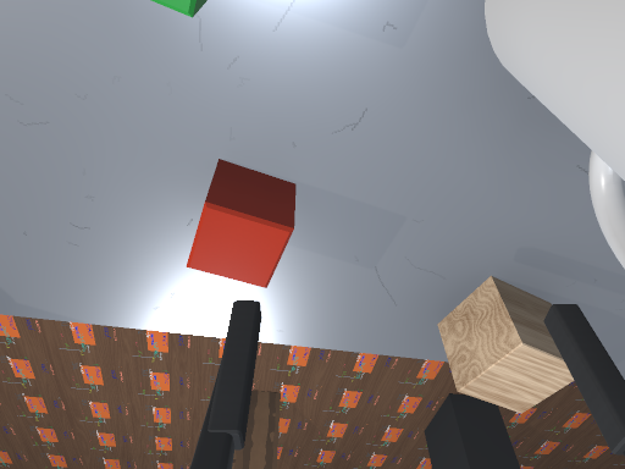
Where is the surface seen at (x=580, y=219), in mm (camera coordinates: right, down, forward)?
(120, -7, 197)

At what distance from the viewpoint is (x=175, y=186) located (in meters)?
0.184

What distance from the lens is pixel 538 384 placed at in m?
0.204

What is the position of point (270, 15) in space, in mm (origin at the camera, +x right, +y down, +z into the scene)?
(-14, -72, 144)

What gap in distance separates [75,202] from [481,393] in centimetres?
20.4

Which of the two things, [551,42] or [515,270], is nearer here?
[551,42]

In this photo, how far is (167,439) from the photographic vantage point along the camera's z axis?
1.868 metres

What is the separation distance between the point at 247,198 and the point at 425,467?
2.251 metres

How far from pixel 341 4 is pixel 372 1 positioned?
0.40 inches

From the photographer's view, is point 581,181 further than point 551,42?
Yes

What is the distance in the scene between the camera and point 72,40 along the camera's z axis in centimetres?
14.8

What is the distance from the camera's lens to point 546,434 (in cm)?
186.6

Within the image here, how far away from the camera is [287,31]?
5.78 inches

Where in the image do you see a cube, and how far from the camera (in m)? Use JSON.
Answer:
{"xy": [243, 225], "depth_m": 0.156}

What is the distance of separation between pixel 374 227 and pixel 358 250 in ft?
0.050

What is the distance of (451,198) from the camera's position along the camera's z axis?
18.9 cm

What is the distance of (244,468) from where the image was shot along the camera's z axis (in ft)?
4.657

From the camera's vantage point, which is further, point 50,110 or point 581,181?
point 581,181
